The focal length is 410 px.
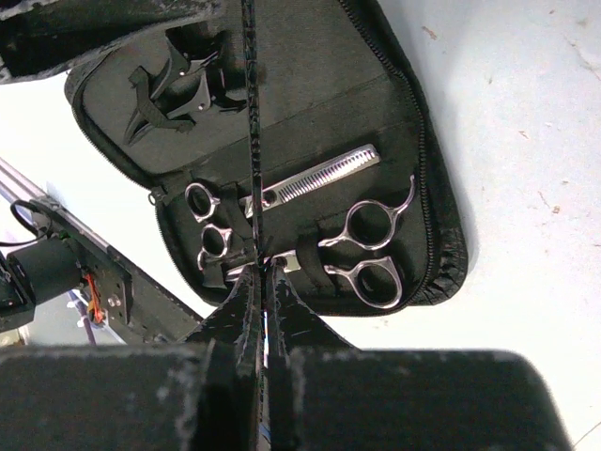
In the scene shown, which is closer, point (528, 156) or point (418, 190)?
point (528, 156)

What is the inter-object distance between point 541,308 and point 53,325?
2.092 ft

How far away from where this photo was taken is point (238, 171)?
0.24 m

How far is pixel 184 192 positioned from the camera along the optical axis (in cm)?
28.1

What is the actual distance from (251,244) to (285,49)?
0.395 feet

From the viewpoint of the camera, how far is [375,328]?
0.761 feet

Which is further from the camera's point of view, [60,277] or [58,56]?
[60,277]

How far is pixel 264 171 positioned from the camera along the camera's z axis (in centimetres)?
23.0

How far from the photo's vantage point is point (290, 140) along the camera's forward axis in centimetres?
21.1

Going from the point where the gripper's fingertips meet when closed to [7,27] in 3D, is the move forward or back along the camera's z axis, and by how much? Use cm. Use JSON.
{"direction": "back", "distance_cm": 3.8}

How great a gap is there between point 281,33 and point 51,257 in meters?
0.35

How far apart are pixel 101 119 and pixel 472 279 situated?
0.790ft

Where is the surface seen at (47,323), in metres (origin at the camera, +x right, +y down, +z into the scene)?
(-0.396, 0.153, 0.595)

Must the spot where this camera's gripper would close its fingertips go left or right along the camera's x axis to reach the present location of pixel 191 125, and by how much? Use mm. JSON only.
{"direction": "left", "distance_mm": 51}

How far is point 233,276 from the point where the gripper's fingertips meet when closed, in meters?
0.14

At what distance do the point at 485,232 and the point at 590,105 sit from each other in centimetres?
5.9

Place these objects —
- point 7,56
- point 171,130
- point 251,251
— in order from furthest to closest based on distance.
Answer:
point 251,251 > point 171,130 > point 7,56

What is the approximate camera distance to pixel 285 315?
94 mm

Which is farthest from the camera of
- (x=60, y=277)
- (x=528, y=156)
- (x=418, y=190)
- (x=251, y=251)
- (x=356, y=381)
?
(x=60, y=277)

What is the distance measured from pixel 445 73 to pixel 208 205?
165 millimetres

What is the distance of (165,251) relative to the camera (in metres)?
0.34

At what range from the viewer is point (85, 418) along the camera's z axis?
3.0 centimetres

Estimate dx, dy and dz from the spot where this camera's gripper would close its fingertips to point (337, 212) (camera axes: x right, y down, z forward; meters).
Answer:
(0.032, -0.024, 0.063)

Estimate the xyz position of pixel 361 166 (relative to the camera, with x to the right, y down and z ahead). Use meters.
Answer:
(0.028, -0.028, 0.193)

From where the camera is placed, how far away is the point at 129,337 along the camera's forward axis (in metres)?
0.43

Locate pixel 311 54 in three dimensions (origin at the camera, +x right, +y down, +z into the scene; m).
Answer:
(0.004, -0.076, 0.180)

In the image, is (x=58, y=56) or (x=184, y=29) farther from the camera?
(x=184, y=29)
